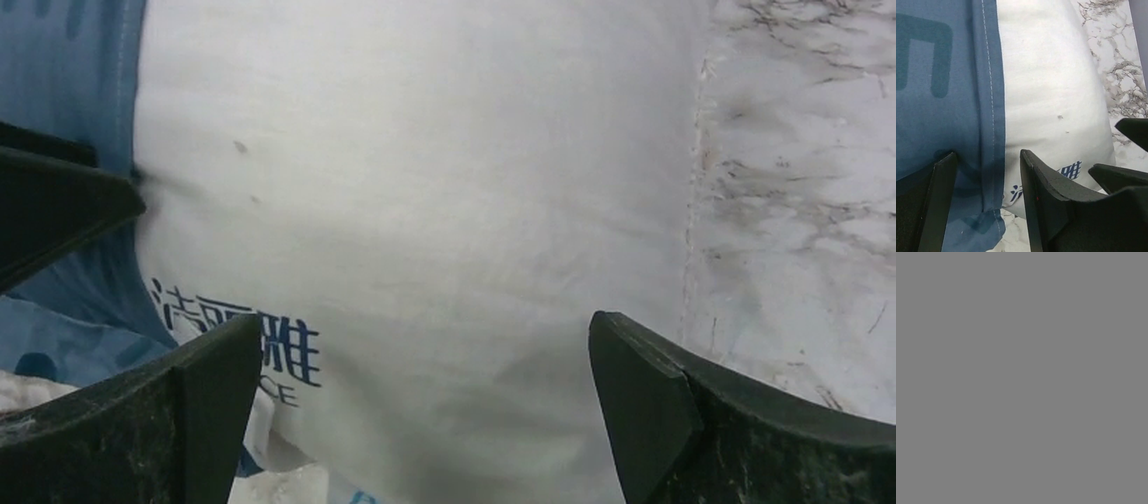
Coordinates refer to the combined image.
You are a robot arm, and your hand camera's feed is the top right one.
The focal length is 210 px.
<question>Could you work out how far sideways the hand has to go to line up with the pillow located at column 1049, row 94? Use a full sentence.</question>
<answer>To be in line with the pillow located at column 1049, row 94, the fingertips should slide 1.9 inches right.</answer>
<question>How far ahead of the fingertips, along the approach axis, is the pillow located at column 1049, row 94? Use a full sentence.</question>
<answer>The remaining forward travel before the fingers are even with the pillow located at column 1049, row 94 is 1.6 inches.</answer>
